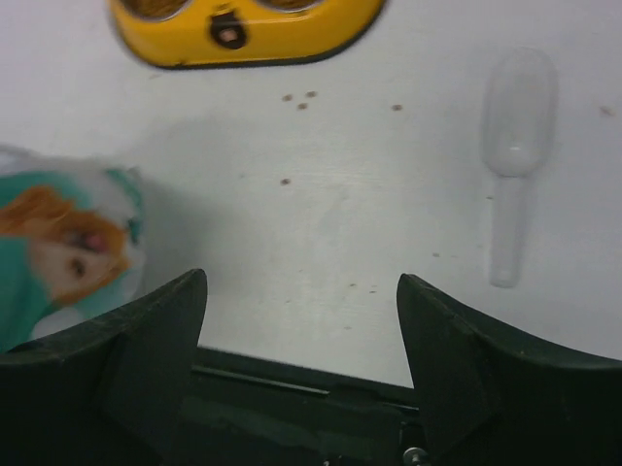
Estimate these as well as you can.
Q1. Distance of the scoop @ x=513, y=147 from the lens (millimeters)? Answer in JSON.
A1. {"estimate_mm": 399}

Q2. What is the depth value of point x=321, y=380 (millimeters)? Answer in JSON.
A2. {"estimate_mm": 459}

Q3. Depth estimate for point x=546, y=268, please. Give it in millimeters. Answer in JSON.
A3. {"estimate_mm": 393}

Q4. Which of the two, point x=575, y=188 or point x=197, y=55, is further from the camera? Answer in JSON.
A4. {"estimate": "point x=197, y=55"}

